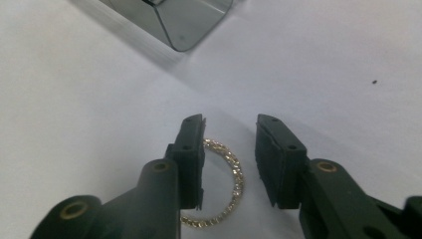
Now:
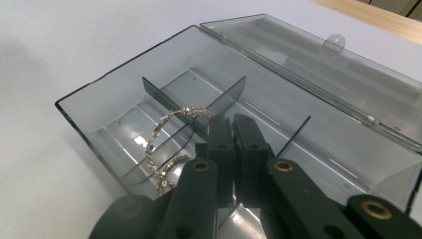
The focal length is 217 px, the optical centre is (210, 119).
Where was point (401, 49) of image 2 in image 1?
out of view
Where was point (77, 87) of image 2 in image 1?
out of view
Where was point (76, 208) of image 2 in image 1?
[46, 12]
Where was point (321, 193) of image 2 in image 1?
on the gripper
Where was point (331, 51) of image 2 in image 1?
out of view
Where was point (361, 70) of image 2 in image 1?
out of view
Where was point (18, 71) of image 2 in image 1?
out of view
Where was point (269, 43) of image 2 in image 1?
out of view
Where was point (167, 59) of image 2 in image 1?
out of view
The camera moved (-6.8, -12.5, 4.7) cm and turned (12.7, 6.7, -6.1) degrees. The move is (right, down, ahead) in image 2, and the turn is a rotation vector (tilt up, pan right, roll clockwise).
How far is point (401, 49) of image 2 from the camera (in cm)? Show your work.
In image 1: out of view, so can't triangulate
Depth by eye ≈ 23.9 cm
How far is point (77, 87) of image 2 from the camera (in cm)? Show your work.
In image 1: out of view, so can't triangulate
Depth by eye ≈ 20.1 cm
